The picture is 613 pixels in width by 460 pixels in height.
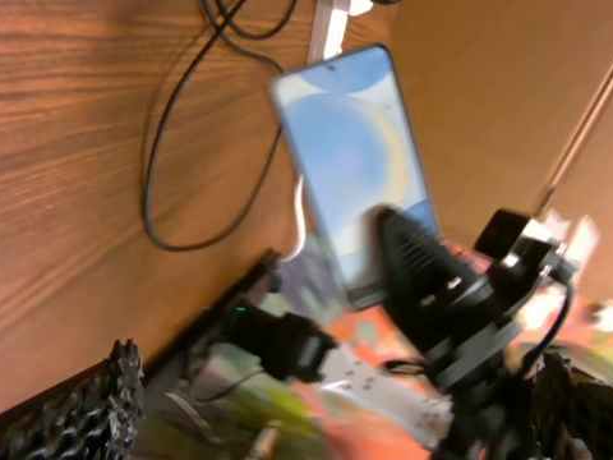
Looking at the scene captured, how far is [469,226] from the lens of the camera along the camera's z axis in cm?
97.4

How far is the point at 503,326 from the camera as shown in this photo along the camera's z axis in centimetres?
25.3

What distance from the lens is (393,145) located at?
0.267 m

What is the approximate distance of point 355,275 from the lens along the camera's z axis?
266 mm

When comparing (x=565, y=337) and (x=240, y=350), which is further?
(x=565, y=337)

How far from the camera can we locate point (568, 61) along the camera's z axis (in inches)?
29.53

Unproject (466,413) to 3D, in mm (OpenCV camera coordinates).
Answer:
(116, 132, 289)

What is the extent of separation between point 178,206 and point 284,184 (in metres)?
0.254

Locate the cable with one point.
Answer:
[156,142]

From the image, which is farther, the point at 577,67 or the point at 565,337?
the point at 565,337

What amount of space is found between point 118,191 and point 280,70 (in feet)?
0.824

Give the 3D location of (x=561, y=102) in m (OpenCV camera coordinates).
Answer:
(0.509, -0.255, 0.783)

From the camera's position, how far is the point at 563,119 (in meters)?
0.793

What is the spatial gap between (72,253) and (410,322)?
25.3 centimetres

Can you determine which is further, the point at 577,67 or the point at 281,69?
the point at 577,67

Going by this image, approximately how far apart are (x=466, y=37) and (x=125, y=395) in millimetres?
908

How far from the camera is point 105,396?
0.085 meters

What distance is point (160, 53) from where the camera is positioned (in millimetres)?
322
